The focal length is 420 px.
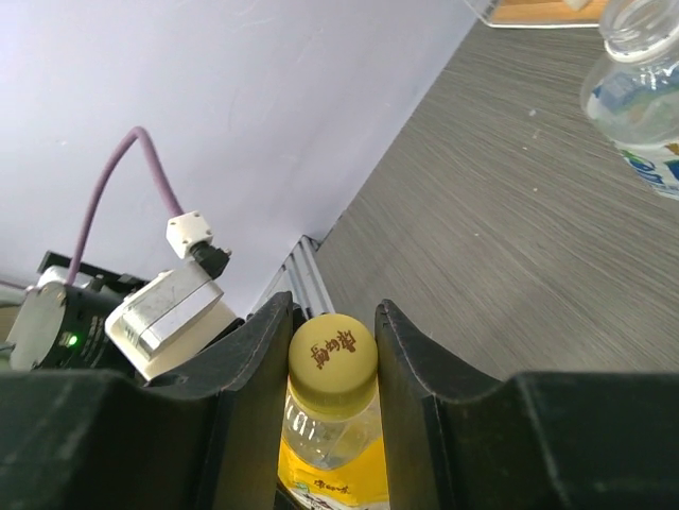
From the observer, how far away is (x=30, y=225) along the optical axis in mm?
646

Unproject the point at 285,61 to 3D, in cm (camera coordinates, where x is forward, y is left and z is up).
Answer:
(61.2, 8.2, 28.6)

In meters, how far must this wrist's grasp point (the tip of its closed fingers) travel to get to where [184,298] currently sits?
0.080

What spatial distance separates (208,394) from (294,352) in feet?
0.213

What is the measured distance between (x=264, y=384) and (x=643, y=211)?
0.336m

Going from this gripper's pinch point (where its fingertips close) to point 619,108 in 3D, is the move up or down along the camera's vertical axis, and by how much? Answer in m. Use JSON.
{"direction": "up", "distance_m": 0.084}

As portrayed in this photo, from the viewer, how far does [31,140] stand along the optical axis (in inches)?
22.94

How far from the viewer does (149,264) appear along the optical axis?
738 mm

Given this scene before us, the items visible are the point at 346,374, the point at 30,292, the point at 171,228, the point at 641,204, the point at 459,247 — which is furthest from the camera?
the point at 459,247

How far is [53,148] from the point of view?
59.5 cm

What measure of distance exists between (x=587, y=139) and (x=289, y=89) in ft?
1.400

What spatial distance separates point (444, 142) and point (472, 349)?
0.280 m

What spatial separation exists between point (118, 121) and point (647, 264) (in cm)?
65.6

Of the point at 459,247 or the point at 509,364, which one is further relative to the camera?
the point at 459,247

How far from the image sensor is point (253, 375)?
0.265 feet

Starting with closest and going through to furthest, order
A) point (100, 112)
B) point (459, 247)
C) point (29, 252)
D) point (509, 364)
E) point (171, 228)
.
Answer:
point (171, 228), point (509, 364), point (459, 247), point (100, 112), point (29, 252)

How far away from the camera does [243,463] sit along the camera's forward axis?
2.97 inches

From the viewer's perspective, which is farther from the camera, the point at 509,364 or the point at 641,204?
the point at 509,364

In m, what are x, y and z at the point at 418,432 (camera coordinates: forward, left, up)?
(0.066, -0.012, -0.028)

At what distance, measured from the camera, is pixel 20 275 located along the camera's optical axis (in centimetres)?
68.6

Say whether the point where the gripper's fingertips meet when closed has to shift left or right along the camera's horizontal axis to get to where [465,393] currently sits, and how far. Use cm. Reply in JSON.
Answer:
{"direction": "right", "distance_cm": 2.3}

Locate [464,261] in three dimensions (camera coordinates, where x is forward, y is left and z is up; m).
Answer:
(0.440, -0.131, -0.008)

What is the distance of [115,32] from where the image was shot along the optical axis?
541mm

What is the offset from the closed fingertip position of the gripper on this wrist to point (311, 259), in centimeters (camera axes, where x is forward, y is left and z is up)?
(57.5, 4.9, 0.9)

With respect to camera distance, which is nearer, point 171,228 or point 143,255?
point 171,228

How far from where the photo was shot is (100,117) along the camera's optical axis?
59.0cm

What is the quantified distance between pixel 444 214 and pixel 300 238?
35.3cm
